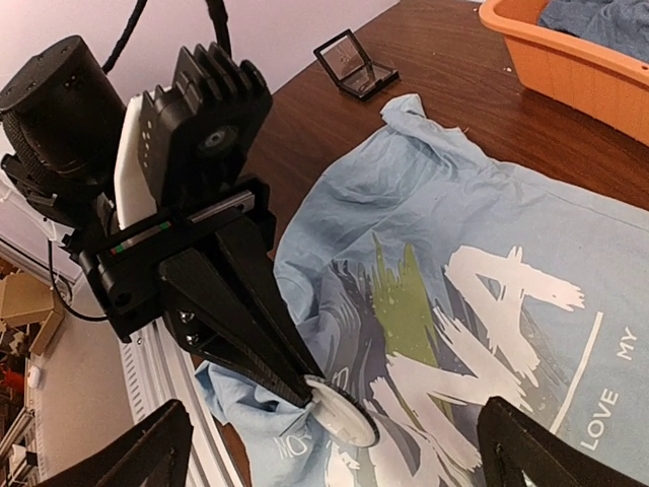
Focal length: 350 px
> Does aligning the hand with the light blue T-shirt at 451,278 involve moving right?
yes
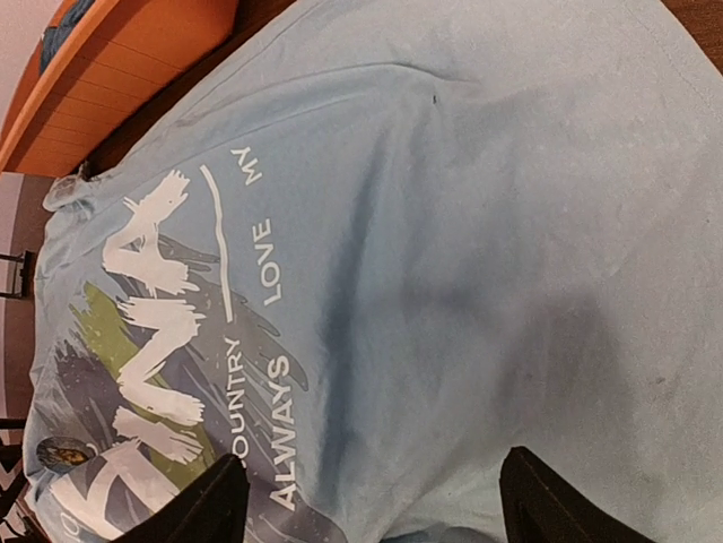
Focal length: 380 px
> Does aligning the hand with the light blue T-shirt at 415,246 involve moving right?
yes
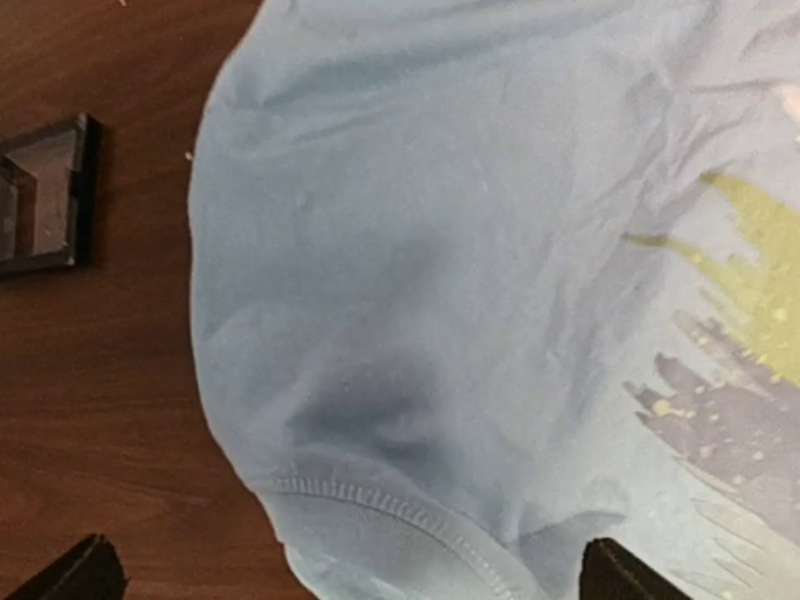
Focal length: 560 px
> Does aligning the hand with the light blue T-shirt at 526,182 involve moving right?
yes
